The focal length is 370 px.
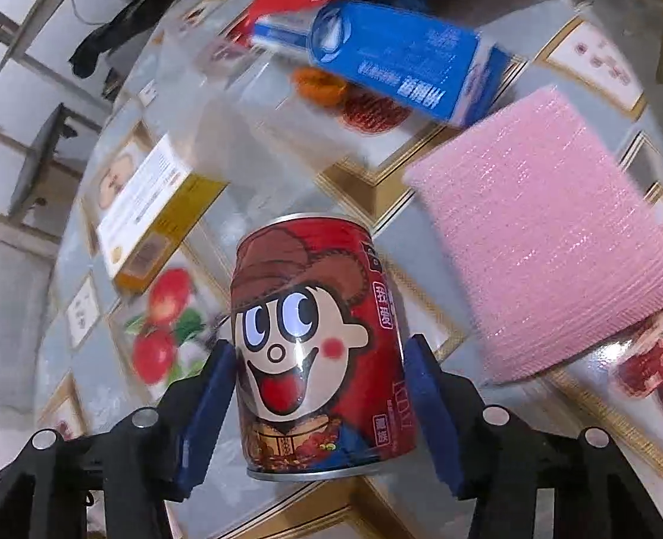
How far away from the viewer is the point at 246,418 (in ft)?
0.361

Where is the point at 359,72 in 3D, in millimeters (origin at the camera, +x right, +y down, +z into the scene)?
(16, -104, 175)

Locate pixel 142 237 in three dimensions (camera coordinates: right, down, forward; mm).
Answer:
(-130, -21, 228)

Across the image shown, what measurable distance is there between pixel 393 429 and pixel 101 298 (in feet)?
0.956

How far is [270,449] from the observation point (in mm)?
100

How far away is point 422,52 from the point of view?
0.144 metres

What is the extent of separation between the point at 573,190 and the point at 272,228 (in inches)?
4.26

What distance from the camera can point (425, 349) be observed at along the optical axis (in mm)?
111

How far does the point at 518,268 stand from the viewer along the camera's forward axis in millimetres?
108

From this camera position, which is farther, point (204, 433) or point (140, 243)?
point (140, 243)

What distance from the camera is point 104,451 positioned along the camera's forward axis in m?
0.066

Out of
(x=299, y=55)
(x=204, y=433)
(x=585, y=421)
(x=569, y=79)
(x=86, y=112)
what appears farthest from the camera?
(x=86, y=112)

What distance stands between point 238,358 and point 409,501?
9.5cm

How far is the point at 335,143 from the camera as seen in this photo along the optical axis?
0.208 meters

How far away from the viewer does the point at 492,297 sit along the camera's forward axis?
11.3 cm

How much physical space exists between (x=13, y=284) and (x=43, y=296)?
183 mm

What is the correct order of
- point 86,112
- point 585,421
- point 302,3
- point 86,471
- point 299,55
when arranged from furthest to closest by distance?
point 86,112, point 299,55, point 302,3, point 585,421, point 86,471

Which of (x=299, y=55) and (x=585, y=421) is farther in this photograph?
(x=299, y=55)

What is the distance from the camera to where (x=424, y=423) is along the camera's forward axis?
0.092 metres

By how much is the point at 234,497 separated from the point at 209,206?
18.9 centimetres

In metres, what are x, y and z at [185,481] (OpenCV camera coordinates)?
(-0.031, 0.047, 0.066)

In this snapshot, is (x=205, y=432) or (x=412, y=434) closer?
(x=205, y=432)

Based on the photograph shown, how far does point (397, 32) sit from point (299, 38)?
84 mm
